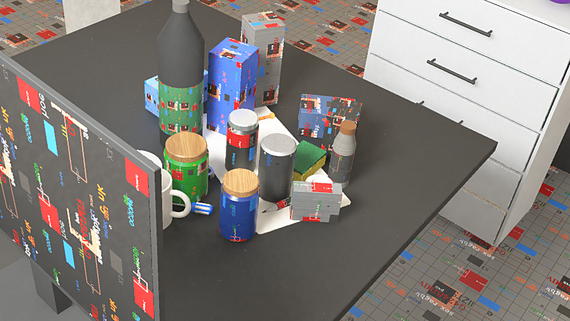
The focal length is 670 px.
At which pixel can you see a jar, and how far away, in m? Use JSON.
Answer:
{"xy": [242, 140], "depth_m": 1.248}

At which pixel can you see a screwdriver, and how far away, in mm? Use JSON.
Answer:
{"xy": [199, 207], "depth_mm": 1208}

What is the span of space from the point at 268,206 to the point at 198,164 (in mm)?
163

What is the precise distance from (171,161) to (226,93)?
230 mm

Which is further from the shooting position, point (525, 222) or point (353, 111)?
point (525, 222)

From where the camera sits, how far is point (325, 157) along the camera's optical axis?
135.0 centimetres

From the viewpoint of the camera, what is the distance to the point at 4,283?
1.04 meters

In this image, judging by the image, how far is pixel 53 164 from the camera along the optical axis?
748 millimetres

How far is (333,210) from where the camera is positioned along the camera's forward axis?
1.21 m

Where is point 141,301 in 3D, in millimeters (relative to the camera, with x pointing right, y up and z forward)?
(-160, -158, 745)

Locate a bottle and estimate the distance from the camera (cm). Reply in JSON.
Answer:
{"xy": [343, 154], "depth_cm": 125.6}

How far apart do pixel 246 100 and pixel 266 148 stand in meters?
0.21

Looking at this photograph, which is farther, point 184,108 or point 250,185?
point 184,108

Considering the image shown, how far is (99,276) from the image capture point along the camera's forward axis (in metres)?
0.80

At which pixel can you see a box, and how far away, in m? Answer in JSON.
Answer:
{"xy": [230, 81], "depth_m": 1.320}

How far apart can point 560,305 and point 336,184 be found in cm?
131.6

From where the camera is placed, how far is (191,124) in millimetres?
1315

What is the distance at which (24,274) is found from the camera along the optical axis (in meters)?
1.06

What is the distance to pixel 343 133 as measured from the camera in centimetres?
123.7

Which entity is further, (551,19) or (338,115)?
(551,19)

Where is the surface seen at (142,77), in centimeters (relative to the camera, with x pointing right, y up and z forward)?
(-33.3, 19.4, 155.3)
